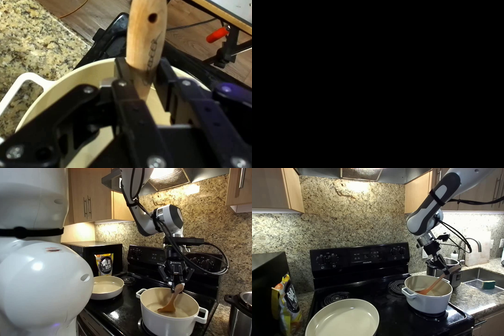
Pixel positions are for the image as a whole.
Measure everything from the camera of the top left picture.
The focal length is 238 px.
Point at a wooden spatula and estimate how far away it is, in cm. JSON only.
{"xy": [146, 22], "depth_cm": 13.7}
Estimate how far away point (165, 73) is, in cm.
14.5
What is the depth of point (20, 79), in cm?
25.1
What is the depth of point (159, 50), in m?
0.150
